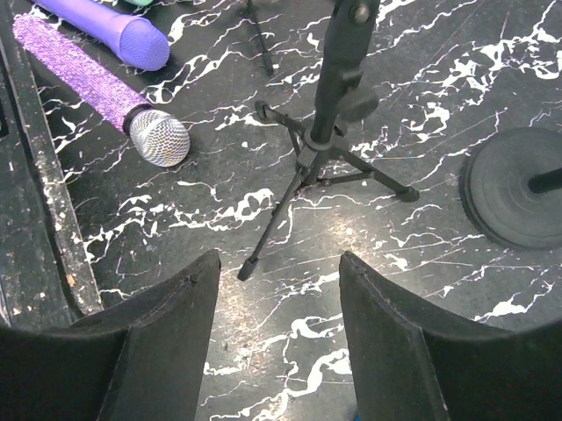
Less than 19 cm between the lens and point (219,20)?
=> No.
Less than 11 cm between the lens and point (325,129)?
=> No.
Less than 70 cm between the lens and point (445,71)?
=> Yes.
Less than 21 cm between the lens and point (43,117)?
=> No.
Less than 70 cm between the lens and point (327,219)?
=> Yes.
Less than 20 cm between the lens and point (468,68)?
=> No.
